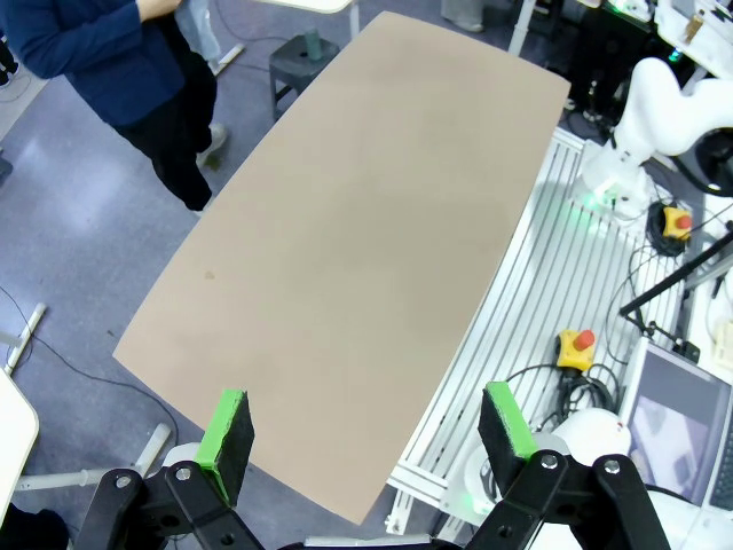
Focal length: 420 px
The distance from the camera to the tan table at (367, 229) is 0.83 meters.
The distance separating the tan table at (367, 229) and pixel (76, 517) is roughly 1.90 meters.
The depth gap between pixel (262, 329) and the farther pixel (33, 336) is 0.92 meters.
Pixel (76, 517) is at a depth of 1.38 meters.
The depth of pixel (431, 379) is 0.73 meters.
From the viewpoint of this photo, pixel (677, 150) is 0.67 meters away.
